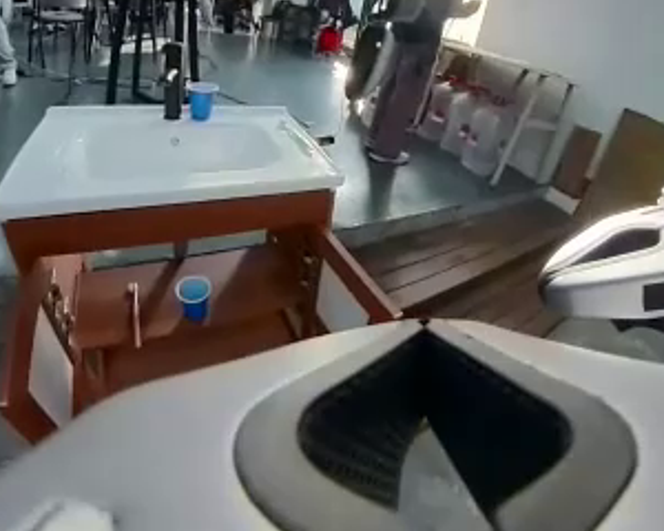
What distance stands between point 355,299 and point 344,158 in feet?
4.55

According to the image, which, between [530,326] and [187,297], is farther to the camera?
[530,326]

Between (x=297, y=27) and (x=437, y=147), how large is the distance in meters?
3.98

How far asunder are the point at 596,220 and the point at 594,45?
1250 mm

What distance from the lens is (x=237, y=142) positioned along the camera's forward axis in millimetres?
776

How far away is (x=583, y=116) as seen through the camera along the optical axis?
167.7 cm

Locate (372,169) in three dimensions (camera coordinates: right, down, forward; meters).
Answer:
(0.215, -0.527, 1.797)

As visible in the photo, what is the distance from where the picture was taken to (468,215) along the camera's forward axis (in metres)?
1.69

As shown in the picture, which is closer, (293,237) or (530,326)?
(293,237)

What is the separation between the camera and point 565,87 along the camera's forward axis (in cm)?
153.0

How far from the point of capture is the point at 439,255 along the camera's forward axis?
1437 millimetres

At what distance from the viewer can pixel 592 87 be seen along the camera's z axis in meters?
1.55

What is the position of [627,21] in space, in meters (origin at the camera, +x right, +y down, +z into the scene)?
(1.837, -1.470, 1.173)

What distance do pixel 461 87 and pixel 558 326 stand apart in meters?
1.78

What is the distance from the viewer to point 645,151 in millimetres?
1389

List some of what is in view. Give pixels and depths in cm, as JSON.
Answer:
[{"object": "dark faucet", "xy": [173, 85], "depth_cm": 68.4}]

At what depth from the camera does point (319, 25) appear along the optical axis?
4296mm

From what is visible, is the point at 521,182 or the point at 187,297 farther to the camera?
the point at 521,182
